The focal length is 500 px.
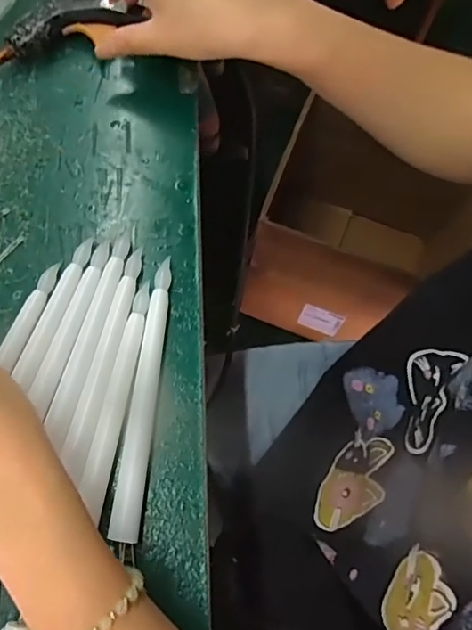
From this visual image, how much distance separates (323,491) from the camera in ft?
1.463

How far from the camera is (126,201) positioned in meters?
0.351

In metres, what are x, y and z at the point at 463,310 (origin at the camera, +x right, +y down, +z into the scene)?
(0.146, -0.002, 0.370)

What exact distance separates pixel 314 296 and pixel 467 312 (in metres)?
0.567

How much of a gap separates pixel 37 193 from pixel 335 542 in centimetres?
34.4

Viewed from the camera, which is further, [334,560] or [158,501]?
[334,560]

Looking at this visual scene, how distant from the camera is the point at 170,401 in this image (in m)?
0.305

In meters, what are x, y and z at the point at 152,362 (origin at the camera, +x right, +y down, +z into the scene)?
(-0.055, 0.030, 0.309)

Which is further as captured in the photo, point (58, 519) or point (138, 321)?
point (138, 321)

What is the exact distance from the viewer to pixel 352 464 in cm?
44.6

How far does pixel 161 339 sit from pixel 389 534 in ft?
0.657

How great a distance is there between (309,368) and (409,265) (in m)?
0.301

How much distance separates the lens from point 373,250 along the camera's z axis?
2.473 feet

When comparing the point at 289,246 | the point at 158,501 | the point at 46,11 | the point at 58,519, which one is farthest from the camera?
the point at 289,246

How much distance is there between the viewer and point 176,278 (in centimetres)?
33.3

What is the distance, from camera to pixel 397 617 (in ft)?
0.958

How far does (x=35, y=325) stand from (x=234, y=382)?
0.872 feet

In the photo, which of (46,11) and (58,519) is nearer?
(58,519)

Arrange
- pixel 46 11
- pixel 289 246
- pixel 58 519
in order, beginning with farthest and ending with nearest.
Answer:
pixel 289 246
pixel 46 11
pixel 58 519

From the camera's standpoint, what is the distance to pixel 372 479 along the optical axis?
16.37 inches

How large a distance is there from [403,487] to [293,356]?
205mm

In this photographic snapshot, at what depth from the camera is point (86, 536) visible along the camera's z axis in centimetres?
21.8

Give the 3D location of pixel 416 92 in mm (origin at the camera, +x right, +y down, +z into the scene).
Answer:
(113, -147, 365)
